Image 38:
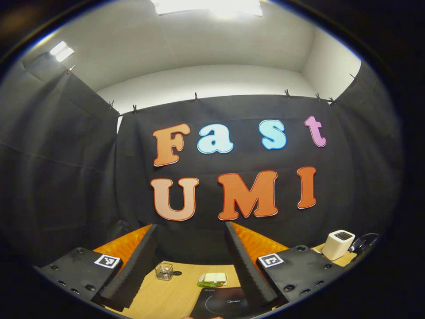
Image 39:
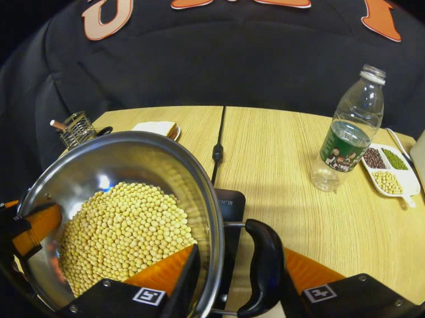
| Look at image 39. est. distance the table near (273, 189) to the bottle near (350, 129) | 168 millimeters |
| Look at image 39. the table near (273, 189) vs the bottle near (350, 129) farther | the table |
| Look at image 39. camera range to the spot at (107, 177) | 225 millimeters |
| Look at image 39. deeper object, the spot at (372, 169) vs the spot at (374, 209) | the spot at (372, 169) |
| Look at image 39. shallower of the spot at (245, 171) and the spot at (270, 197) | the spot at (270, 197) |
